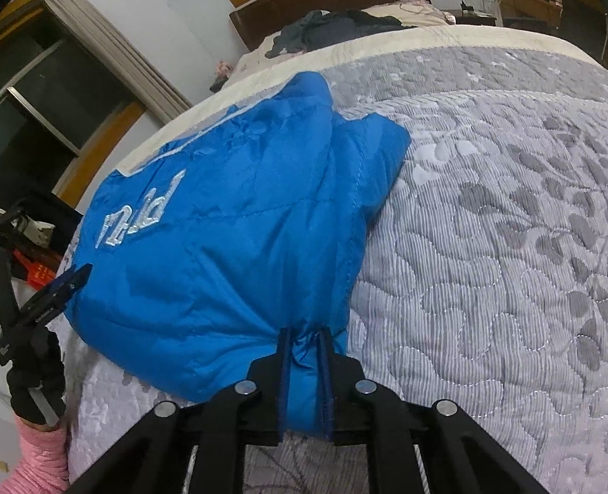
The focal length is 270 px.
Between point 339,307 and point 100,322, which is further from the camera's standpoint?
point 100,322

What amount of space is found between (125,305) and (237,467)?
0.139m

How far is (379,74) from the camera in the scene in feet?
0.827

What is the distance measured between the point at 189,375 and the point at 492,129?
10.44 inches

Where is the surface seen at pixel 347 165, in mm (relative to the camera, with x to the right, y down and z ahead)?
(24, -45, 139)

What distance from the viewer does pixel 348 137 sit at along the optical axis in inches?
5.83

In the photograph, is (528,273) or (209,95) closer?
(528,273)

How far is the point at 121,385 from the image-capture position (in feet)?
0.618

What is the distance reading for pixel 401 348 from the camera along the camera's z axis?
115 mm

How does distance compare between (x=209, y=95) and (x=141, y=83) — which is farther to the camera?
(x=209, y=95)

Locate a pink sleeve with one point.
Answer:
(33, 470)

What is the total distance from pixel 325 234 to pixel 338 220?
1.1 centimetres

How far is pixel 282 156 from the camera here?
147mm

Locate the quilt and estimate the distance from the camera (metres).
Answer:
[498, 277], 0.108 metres

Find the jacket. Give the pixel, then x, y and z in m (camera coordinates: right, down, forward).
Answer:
(228,256), at (-0.037, 0.004, 0.124)

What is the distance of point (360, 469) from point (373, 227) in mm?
137

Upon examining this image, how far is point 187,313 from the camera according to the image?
4.97 inches

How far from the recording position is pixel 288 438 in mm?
113

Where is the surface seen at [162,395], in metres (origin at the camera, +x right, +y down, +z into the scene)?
(-0.114, 0.115, 0.162)

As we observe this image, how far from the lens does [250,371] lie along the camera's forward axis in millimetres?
85
